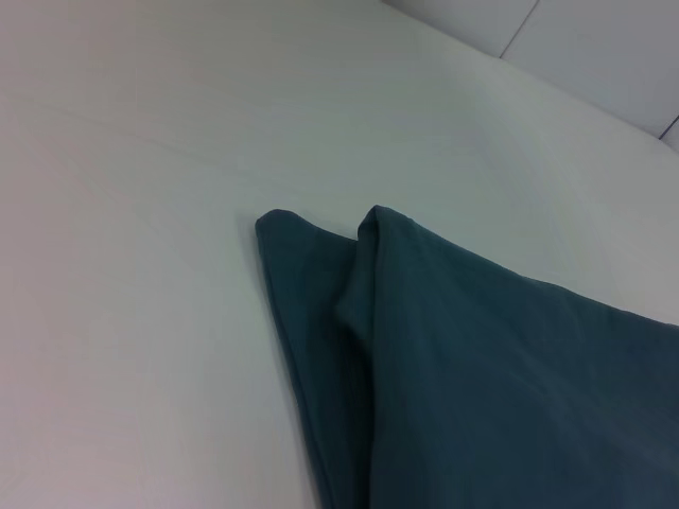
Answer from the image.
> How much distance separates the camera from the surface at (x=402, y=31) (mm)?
Close to 827 mm.
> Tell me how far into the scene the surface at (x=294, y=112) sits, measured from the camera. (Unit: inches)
Estimated at 18.4 in.
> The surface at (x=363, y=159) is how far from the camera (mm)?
I'd say 463 mm.
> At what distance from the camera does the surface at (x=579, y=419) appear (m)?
I'd say 0.339 m.
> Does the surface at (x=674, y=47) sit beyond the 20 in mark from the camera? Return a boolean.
true
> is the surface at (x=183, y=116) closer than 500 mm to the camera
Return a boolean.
true
